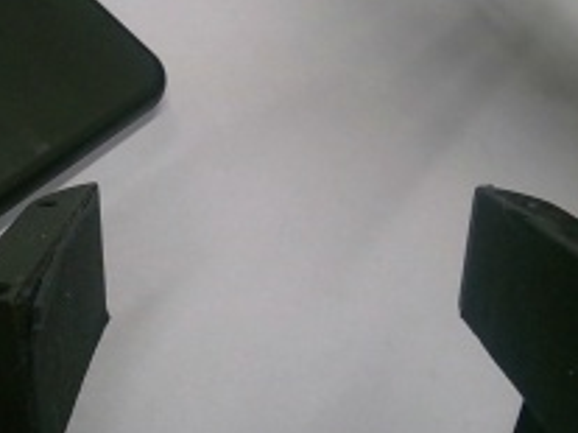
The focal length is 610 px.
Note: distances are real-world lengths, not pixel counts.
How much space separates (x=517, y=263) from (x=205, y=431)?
8.9 cm

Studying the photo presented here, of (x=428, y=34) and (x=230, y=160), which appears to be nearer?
(x=230, y=160)

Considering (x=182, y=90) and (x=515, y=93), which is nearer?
(x=182, y=90)

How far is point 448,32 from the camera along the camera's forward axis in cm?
32.2

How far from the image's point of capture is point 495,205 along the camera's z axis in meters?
0.101

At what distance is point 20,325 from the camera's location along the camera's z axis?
6.4 cm

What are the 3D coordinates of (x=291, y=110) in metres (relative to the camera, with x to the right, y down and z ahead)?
(0.000, -0.039, 0.226)

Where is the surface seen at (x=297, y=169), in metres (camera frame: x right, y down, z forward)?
(0.002, -0.016, 0.212)

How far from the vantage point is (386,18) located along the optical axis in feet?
0.970

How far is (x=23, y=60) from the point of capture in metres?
0.160

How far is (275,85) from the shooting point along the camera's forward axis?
22.8 centimetres

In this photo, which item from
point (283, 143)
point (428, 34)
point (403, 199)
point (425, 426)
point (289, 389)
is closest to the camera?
point (289, 389)

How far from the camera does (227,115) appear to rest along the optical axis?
0.678 ft

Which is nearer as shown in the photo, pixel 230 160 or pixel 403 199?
pixel 230 160

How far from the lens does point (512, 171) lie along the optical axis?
0.942 ft

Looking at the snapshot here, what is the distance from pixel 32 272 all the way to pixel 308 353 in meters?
0.118

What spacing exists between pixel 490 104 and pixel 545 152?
0.121 ft

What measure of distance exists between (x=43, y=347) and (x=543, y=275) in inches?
2.70

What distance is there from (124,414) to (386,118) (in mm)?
165

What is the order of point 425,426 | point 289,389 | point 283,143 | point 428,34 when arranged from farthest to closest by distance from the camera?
1. point 428,34
2. point 283,143
3. point 425,426
4. point 289,389

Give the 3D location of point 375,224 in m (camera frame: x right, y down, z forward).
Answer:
(0.030, 0.003, 0.220)

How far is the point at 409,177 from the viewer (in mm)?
244

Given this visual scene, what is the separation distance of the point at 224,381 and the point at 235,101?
0.327ft
